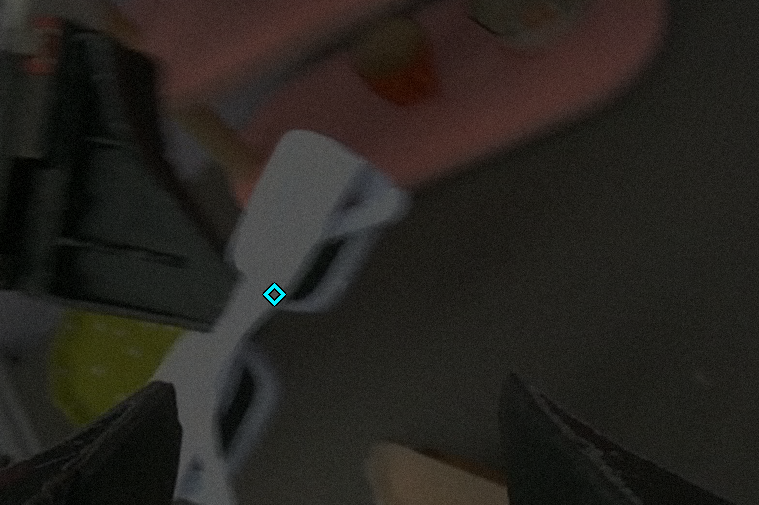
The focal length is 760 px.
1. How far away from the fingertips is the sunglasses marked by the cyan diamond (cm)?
12.2 centimetres
